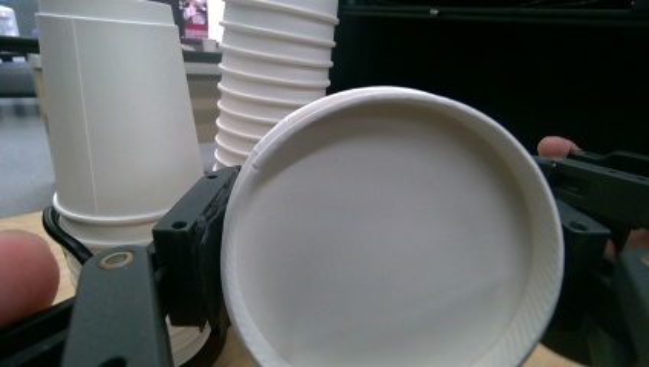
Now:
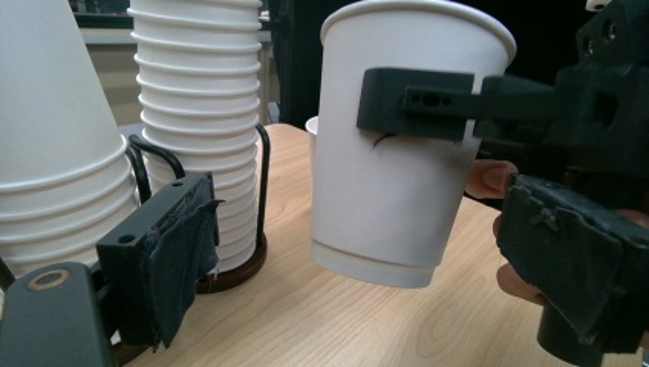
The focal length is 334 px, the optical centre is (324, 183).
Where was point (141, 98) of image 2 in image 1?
[218, 122]
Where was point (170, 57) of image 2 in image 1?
[249, 88]
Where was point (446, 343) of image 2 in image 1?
out of view
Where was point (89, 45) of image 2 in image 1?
hidden
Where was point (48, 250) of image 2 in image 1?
hidden
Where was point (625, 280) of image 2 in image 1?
on the gripper
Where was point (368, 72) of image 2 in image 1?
hidden
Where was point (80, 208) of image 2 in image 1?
hidden
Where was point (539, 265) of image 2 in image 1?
on the gripper
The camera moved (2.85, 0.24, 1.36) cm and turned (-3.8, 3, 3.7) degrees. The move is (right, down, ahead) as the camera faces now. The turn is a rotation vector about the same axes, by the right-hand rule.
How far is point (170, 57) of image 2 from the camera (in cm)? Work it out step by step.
Match in image 1: (249, 88)
Lens distortion: small
With the camera's turn undone = (249, 88) rotated by (3.8, -3, -3.7) degrees = (222, 68)
Disparity in x = 222 - 170 = 52 px
Pixels from centre = 222 - 324 = -102 px
Depth = (focal length * move right - pixels from centre * move ahead) / disparity = (334 * 2.85 - (-102) * 1.36) / 52 = (951.9 - (-138.72)) / 52 = 1090.62 / 52 = 21.0 cm
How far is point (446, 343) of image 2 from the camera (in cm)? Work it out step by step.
Match in image 1: out of view, so can't triangulate
Depth ≈ 25.9 cm
